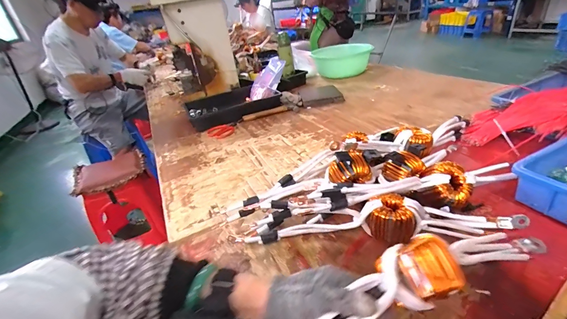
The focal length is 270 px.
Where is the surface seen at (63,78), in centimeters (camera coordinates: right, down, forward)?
(-128.6, -47.3, 160.5)

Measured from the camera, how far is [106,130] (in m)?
1.618

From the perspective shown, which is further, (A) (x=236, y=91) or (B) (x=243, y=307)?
(A) (x=236, y=91)

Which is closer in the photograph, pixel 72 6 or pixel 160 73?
pixel 72 6

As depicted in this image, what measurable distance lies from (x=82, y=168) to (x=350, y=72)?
4.964 feet

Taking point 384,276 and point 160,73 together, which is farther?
point 160,73

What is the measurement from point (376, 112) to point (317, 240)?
59.9 cm

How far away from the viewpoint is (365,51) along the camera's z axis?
1311 mm

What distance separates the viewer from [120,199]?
145.1cm

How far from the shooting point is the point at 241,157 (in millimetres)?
793

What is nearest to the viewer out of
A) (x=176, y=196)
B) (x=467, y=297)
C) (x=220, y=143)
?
(x=467, y=297)

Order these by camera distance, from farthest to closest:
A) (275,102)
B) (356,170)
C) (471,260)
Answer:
(275,102), (356,170), (471,260)

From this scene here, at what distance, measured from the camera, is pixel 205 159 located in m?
0.819

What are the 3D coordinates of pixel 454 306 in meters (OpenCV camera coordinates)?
(0.231, 0.198, 0.371)

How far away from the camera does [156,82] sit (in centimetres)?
182.7

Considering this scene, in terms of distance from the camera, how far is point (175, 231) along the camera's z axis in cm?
56.9

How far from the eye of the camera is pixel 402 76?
118.5cm

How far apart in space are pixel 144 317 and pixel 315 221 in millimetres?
313

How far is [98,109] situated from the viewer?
5.649ft

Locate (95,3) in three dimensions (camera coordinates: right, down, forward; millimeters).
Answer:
(-832, -690, 1216)

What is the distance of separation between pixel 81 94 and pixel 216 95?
3.215ft

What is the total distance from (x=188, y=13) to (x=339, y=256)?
1012 millimetres

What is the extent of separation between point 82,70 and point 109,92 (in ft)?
0.606
